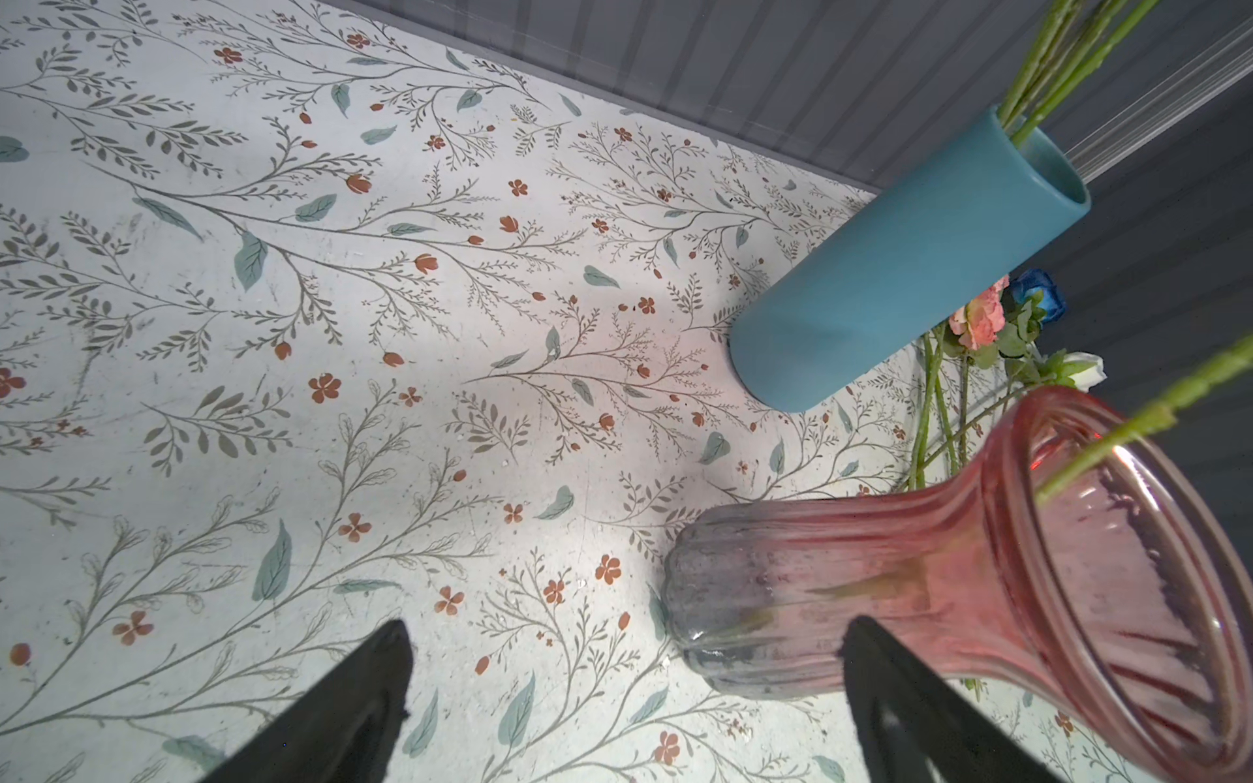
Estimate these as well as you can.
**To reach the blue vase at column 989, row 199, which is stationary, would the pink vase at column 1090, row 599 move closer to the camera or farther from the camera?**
Farther.

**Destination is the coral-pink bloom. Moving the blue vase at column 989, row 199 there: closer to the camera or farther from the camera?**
Farther.

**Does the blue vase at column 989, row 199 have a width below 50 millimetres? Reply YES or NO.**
NO.

